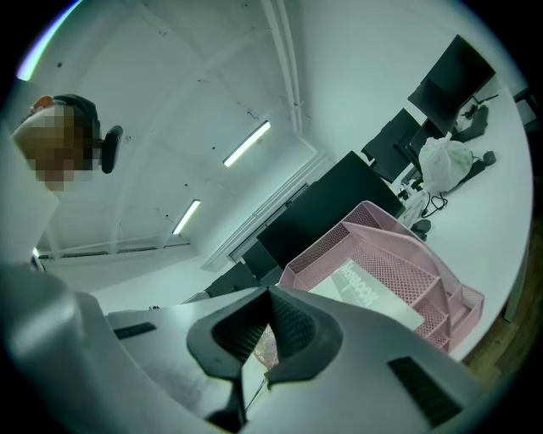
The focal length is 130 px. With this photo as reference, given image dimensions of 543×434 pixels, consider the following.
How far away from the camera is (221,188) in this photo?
303.6 cm

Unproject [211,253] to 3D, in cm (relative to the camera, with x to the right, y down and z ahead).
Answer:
(-172.0, 99.8, 335.9)

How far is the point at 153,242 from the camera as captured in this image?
106.17 inches

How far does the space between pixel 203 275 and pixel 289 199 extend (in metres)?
3.326

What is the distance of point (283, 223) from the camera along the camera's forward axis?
0.471 m

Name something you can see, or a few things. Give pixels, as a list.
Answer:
- notebook (361, 292)
- organizer (399, 254)

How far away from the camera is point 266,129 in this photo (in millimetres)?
1981

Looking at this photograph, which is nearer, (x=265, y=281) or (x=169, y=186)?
(x=265, y=281)

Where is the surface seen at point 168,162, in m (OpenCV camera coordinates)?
(-1.752, -0.948, 1.708)

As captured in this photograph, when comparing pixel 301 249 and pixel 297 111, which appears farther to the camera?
pixel 297 111

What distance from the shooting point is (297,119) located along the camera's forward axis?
7.386 feet

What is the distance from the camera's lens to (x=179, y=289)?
2548 mm

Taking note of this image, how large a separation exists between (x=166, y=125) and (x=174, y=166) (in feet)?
2.449

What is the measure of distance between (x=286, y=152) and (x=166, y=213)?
3.157m

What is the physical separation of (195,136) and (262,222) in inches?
96.77

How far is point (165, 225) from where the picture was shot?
8.772 feet

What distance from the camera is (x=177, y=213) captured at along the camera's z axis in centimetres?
271.4

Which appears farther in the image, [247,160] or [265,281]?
[247,160]
